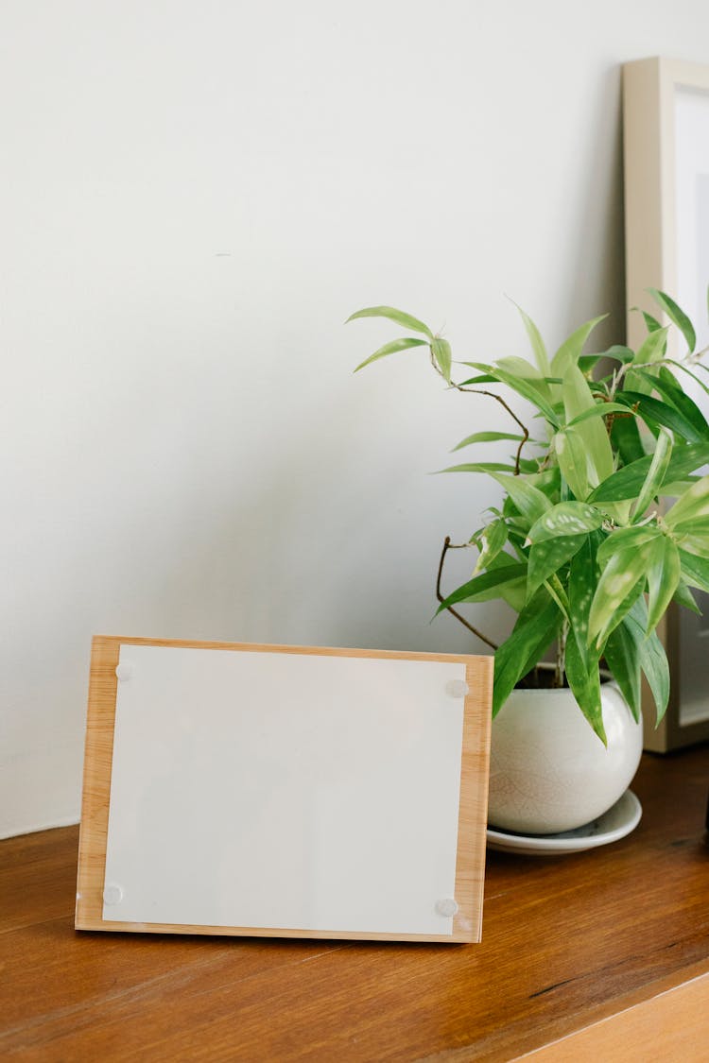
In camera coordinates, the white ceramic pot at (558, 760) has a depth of 105.9cm.
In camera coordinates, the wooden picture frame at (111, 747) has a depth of 95.9cm.
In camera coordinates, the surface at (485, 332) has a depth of 127.8cm.
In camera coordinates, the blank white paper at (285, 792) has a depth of 96.1cm.
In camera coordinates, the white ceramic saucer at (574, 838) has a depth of 107.5cm.
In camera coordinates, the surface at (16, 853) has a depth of 107.3cm.
